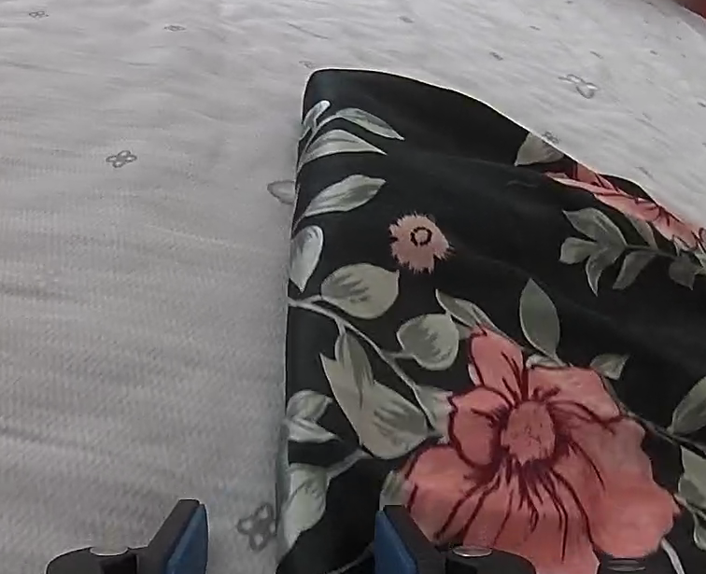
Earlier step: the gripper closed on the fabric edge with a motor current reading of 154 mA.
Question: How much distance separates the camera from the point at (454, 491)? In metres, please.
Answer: 0.178

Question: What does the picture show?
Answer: A gripper is positioned near a black floral fabric item lying on a white patterned cloth.

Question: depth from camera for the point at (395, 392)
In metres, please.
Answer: 0.199

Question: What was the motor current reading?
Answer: 154 mA

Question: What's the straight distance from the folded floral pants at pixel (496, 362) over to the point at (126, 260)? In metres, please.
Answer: 0.127

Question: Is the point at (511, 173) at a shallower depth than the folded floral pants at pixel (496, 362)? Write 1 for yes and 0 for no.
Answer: 0

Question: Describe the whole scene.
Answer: A black fabric item printed with coral-pink flowers and grey-green leaves lies on a white textured cloth with small grey flower motifs. Two gripper fingers with blue inner pads reach in from the bottom edge. A small reddish-brown patch is visible in the top right corner.

